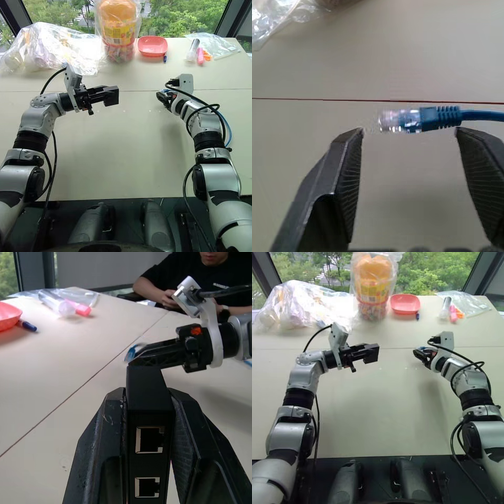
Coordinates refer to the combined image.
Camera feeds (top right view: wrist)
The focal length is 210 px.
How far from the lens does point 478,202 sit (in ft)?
0.25

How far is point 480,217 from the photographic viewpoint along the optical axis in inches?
2.94

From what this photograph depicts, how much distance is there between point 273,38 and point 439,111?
0.31m

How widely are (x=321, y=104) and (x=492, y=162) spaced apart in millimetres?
165

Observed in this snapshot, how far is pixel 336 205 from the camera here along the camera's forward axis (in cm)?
6.2

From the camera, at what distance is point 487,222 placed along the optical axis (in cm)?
7.0

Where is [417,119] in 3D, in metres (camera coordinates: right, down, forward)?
(0.018, -0.003, 0.096)

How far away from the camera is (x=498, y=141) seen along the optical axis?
74mm

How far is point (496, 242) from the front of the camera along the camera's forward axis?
0.220ft

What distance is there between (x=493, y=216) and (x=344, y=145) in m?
0.06

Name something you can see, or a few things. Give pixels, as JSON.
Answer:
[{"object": "blue Ethernet cable", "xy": [432, 116]}]

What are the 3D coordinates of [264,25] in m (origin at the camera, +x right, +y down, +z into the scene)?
(-0.175, -0.155, 0.324)

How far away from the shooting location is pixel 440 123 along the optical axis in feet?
0.31

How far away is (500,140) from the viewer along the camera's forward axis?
0.07 m

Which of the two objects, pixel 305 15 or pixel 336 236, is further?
pixel 305 15

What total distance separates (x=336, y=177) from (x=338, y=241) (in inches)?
0.84

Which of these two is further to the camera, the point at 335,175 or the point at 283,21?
the point at 283,21
